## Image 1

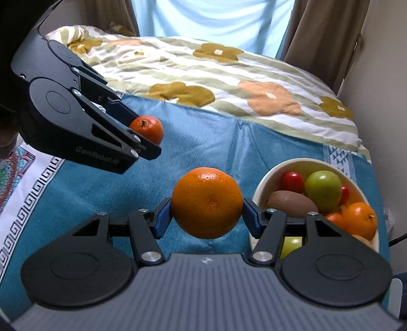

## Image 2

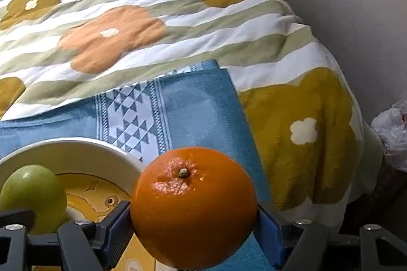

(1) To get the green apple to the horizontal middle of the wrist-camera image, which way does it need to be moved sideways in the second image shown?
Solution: right
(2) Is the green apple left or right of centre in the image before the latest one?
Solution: right
